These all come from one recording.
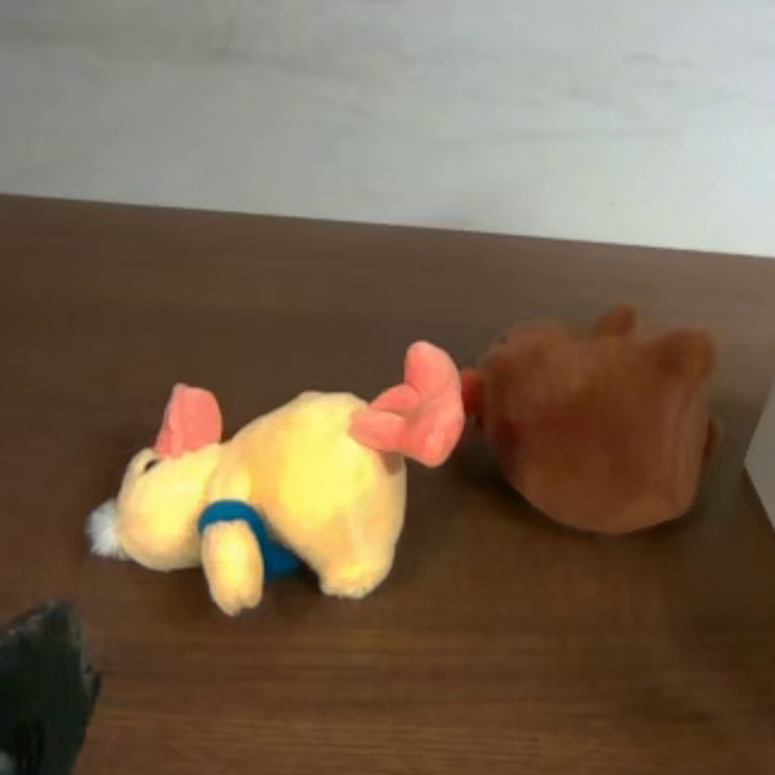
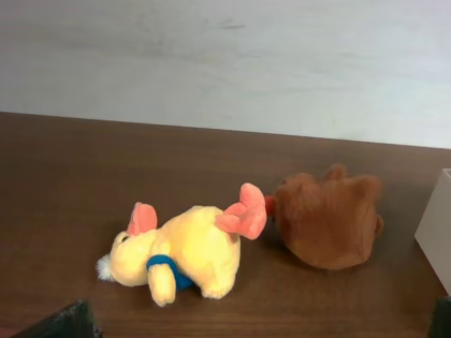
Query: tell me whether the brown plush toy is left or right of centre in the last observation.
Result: right
